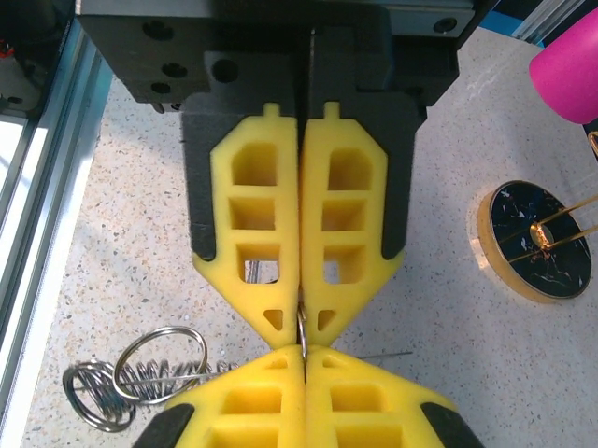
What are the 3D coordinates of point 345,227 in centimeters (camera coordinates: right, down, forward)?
(1.2, 0.0, 9.7)

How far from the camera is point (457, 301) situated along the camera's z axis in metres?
0.390

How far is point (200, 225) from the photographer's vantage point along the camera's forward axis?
0.278 ft

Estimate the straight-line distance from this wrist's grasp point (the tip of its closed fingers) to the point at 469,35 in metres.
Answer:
0.100

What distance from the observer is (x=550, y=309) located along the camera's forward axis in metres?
0.426

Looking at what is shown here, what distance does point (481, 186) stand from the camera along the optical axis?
472 mm

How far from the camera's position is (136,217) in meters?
0.318

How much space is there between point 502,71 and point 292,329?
67.3 cm

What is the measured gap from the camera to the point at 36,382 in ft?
0.825

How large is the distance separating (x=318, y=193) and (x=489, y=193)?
44.1 cm

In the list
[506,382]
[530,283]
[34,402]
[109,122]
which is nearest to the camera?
[34,402]

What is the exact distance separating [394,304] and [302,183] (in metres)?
0.304

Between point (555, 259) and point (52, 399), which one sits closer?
point (52, 399)

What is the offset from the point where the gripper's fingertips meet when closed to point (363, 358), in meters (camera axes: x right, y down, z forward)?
(0.056, 0.085, 0.239)

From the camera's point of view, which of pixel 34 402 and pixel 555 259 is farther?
pixel 555 259

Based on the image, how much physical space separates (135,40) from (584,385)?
0.517 metres

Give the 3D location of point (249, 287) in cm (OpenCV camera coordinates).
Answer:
(-1.2, 1.4, 8.8)

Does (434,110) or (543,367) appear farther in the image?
(434,110)

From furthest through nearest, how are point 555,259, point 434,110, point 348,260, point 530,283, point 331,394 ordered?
1. point 434,110
2. point 555,259
3. point 530,283
4. point 348,260
5. point 331,394

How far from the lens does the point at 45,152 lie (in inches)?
12.50

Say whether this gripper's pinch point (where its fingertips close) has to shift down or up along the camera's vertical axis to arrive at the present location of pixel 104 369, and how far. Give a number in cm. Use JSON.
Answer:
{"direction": "down", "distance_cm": 6.9}

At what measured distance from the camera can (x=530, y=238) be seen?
432 millimetres

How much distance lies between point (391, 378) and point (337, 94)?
62mm

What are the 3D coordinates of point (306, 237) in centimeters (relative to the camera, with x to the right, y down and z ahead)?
(0.1, 0.2, 8.8)

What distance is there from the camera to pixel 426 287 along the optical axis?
0.384 metres

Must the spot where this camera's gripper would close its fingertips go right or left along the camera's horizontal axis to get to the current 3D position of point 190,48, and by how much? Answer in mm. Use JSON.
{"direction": "left", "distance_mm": 28}

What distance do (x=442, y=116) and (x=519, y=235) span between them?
0.625 ft
